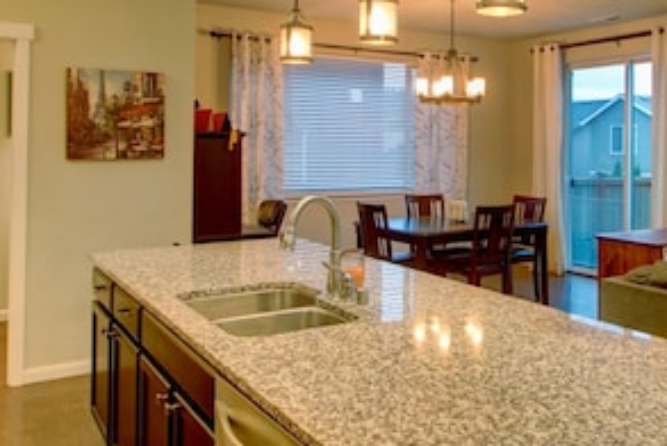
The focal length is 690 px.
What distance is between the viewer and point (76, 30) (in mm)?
4319

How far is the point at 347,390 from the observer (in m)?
1.54

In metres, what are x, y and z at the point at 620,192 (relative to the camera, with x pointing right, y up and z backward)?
(2.96, 0.30, -6.78)

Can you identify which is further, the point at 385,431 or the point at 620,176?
the point at 620,176

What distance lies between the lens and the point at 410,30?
278 inches

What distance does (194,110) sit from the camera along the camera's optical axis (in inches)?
193

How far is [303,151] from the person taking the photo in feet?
22.6

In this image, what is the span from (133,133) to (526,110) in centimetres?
482

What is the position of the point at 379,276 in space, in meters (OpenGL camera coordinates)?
(0.19, -0.20, -2.79)

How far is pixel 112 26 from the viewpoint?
4.41 metres

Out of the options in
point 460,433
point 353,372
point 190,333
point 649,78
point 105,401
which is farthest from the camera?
point 649,78

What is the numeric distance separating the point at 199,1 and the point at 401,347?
507cm

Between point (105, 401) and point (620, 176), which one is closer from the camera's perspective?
point (105, 401)

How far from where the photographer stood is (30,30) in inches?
165

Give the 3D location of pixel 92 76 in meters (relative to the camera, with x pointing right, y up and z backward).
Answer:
(-1.43, 0.91, -4.38)

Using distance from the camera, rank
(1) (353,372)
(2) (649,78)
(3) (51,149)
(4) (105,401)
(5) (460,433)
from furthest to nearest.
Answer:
(2) (649,78), (3) (51,149), (4) (105,401), (1) (353,372), (5) (460,433)

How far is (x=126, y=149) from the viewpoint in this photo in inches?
177

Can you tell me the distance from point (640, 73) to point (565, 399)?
589 centimetres

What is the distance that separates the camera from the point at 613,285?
134 inches

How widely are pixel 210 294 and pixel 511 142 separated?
19.9ft

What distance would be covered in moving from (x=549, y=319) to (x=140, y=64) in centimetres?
333

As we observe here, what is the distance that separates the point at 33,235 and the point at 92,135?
2.14 ft
